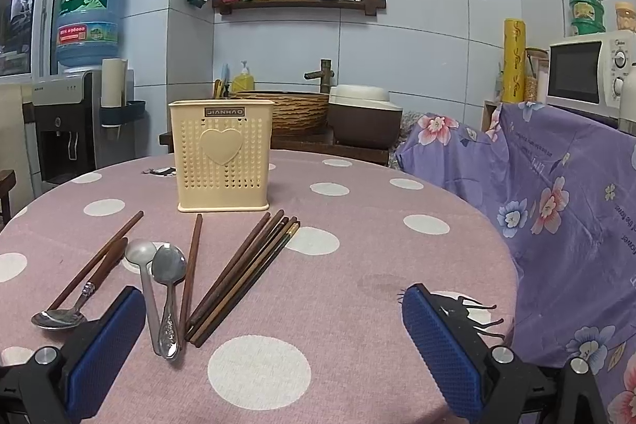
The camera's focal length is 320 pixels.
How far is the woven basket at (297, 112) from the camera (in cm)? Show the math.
True span ≈ 13.6 cm
Edge pixels: (278, 132), (279, 91)
Apparent span = √((279 - 278)² + (132 - 91)²) = 41 px
Distance = focal length × true span / apparent span = 320 × 13.6 / 41 = 106.1 cm
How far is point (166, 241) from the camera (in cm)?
36.7
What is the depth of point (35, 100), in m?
0.919
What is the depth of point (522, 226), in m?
0.728
